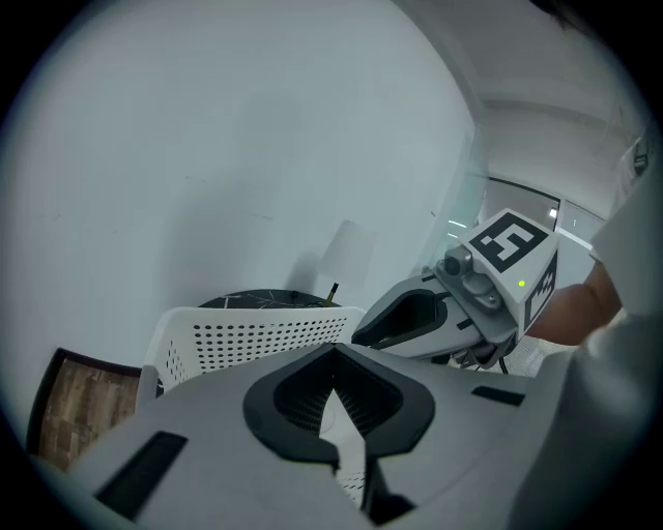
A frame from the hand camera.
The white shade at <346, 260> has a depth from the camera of 0.431 m.
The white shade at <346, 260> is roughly 0.128 m across.
